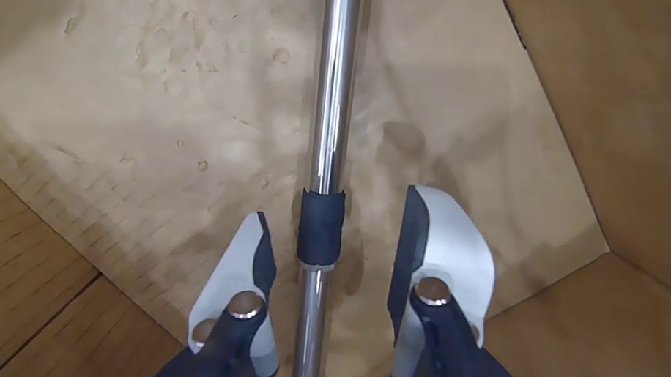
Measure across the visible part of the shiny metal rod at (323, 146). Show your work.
True span: about 1.5 cm
Edges: (310, 145), (345, 149)
Span in the image = sqrt((345 - 310)^2 + (149 - 145)^2) = 35 px
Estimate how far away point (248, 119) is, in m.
0.158
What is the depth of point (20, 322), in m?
0.130
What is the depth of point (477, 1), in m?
0.149
